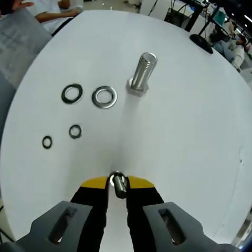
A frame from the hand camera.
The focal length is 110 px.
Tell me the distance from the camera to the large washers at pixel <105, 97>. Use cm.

15.3 cm

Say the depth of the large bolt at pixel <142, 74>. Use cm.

12.3 cm

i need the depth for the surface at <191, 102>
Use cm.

17.7 cm

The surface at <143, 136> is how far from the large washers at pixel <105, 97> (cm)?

7.6 cm

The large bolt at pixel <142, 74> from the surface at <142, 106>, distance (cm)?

4.9 cm

